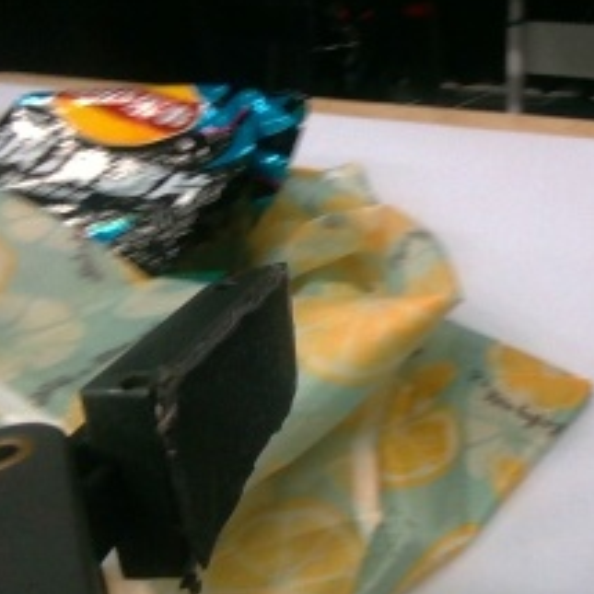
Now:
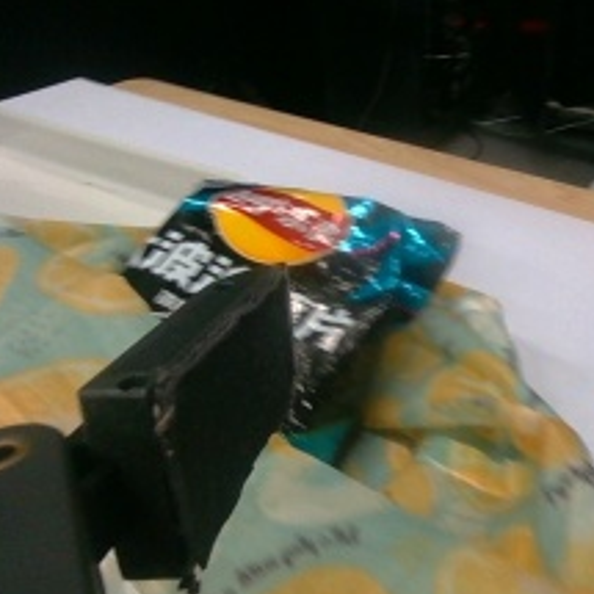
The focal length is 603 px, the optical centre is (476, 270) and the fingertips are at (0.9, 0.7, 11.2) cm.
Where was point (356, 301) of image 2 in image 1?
[212, 167]
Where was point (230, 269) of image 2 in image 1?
[78, 151]
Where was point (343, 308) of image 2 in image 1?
[200, 173]
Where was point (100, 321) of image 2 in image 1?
out of view
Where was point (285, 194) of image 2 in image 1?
[130, 87]
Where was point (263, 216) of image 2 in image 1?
[108, 107]
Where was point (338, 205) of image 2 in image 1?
[188, 93]
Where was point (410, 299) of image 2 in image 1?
[269, 166]
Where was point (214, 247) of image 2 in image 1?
[57, 135]
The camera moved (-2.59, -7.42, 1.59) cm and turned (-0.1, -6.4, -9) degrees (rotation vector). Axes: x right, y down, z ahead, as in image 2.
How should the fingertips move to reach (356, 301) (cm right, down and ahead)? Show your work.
In image 1: (212, 167)
Lens distortion: small
Corrected for the turn = (212, 167) rotated by (0.1, 6.4, 9) degrees = (307, 137)
Disparity in y = 137 − 301 = -164 px
Pixels from centre = 137 − 270 = -133 px
Depth = (focal length × move down − pixels from centre × move ahead) ÷ disparity = (603 × (-7.42) − (-133) × 1.59) ÷ (-164) = (-4474.26 − (-211.47)) ÷ (-164) = -4262.79 ÷ (-164) = 26.0 cm
Right of the camera = (x − centre x) × depth ÷ focal length = (356 − 476) × 26.0 ÷ 603 = -5.2 cm
Down from the camera = (y − centre y) × depth ÷ focal length = (301 − 270) × 26.0 ÷ 603 = 1.3 cm
From the fingertips = (right, down, depth) − fingertips = (-5.2, 1.3, 26.0) − (0.9, 0.7, 11.2) = (-6.1, 0.6, 14.8) cm
Would the fingertips close on that exact spot? no
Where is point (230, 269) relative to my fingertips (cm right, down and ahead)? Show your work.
In image 1: (78, 151)
Lens distortion: small
Corrected for the turn = (78, 151) rotated by (0.1, 6.4, 9) degrees = (190, 105)
Disparity in y = 105 − 269 = -164 px
Pixels from centre = 105 − 270 = -165 px
Depth = (focal length × move down − pixels from centre × move ahead) ÷ disparity = (603 × (-7.42) − (-165) × 1.59) ÷ (-164) = (-4474.26 − (-262.35)) ÷ (-164) = -4211.91 ÷ (-164) = 25.7 cm
Right of the camera = (x − centre x) × depth ÷ focal length = (230 − 476) × 25.7 ÷ 603 = -10.5 cm
Down from the camera = (y − centre y) × depth ÷ focal length = (269 − 270) × 25.7 ÷ 603 = 0.0 cm
From the fingertips = (right, down, depth) − fingertips = (-10.5, 0.0, 25.7) − (0.9, 0.7, 11.2) = (-11.4, -0.7, 14.5) cm
Would the fingertips close on that exact spot? no
